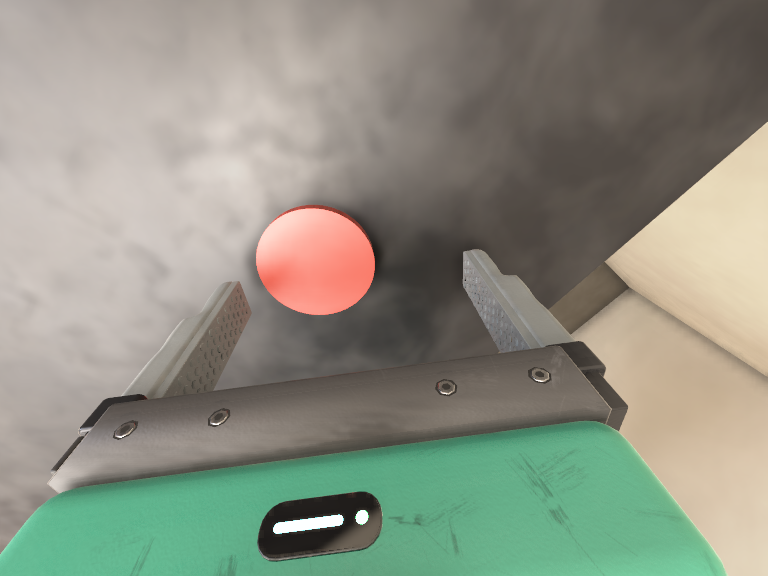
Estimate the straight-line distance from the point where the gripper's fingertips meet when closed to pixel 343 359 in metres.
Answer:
0.071

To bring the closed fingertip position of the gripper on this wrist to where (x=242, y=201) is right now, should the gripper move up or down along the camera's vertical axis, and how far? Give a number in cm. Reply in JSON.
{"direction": "up", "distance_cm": 4.0}

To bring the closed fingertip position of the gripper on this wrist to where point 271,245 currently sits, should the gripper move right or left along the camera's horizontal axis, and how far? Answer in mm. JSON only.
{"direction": "left", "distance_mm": 42}

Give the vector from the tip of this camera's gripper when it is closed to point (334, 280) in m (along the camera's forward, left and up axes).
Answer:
(0.011, 0.012, 0.001)

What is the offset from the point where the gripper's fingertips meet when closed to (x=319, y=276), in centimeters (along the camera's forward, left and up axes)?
(0.9, 2.0, 0.4)

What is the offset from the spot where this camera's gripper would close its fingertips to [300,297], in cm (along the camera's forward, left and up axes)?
(1.5, 3.1, -0.8)

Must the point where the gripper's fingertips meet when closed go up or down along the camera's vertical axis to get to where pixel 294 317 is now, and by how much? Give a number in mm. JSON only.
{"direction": "down", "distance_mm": 20}

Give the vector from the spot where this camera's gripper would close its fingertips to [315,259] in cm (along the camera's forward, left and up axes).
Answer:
(0.5, 2.1, 1.2)

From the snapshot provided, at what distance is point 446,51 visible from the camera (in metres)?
0.136

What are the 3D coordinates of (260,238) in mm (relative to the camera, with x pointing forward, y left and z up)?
(169, 65, 26)

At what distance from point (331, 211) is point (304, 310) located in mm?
60

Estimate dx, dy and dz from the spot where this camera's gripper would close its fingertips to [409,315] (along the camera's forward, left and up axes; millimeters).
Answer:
(36, -31, -20)

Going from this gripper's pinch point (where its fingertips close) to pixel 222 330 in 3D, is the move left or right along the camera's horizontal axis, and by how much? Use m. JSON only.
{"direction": "left", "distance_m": 0.053}

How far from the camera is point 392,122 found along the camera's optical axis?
0.484 feet

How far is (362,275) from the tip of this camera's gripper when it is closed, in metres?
0.012

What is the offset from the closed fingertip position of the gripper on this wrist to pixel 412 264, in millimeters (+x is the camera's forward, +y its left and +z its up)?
(19, -31, 11)

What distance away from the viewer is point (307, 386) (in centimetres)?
7.6

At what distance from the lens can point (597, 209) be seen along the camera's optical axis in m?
0.176

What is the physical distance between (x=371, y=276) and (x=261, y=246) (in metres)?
0.059

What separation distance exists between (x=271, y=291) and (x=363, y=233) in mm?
60
